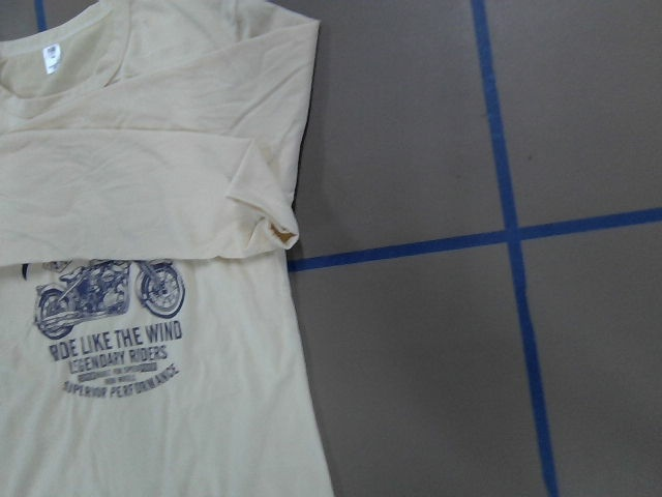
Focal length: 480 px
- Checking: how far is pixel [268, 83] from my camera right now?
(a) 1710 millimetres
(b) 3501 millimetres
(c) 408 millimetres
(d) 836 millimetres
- c
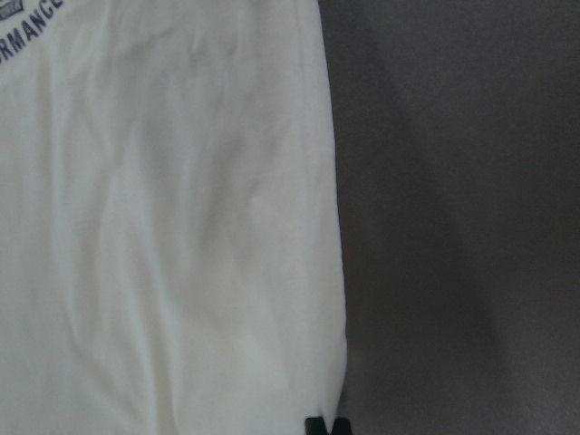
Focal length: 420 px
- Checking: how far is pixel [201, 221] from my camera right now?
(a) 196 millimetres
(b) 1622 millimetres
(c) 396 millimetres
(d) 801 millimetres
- a
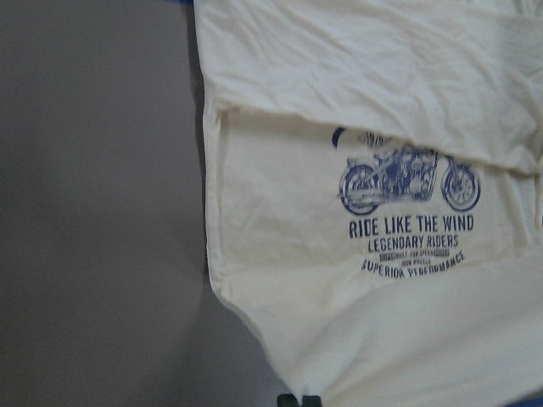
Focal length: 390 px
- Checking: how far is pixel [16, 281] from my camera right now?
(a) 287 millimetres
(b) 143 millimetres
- a
